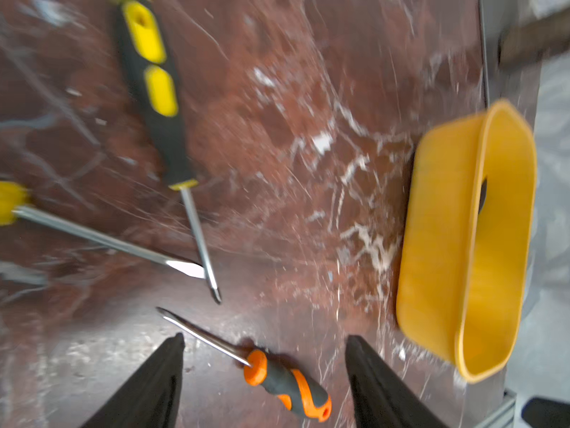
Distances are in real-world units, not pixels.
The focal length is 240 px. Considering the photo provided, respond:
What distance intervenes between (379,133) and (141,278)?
23.3 cm

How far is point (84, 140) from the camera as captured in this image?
0.108 meters

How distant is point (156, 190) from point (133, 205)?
0.54 inches

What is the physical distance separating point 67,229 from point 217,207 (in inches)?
2.97

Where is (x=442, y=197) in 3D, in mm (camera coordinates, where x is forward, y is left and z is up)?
(240, -146, 14)

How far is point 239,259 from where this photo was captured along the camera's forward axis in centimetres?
16.1

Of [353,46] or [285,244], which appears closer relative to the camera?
[285,244]

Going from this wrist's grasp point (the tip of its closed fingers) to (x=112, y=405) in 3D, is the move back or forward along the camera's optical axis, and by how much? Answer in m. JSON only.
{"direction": "back", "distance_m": 0.037}

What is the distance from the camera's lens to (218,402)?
158mm

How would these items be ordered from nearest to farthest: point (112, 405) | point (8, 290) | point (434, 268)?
1. point (112, 405)
2. point (8, 290)
3. point (434, 268)

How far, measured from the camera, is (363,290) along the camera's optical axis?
24.3cm

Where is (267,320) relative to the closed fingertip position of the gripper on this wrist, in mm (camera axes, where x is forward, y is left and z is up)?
(83, 5, -24)

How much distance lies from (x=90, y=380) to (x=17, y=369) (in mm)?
31

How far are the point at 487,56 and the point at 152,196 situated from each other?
484 mm

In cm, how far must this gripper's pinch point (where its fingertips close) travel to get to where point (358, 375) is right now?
3.5

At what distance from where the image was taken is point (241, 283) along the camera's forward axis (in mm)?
163

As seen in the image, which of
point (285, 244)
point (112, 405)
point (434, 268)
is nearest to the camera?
point (112, 405)

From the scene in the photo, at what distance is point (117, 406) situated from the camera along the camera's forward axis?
58mm

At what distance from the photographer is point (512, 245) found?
1.049 ft

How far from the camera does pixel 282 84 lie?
17.4cm

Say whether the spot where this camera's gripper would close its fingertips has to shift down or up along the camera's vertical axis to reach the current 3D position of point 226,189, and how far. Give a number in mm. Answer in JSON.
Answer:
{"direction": "up", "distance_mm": 65}

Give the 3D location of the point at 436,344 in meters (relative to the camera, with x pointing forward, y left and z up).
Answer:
(0.234, -0.138, -0.112)

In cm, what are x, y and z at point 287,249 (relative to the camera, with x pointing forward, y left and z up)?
(18.6, -0.1, -2.6)

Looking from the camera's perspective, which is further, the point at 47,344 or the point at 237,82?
the point at 237,82

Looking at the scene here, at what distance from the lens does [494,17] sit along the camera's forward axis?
379mm

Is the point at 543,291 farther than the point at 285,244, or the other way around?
the point at 543,291

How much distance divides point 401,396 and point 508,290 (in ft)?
1.134
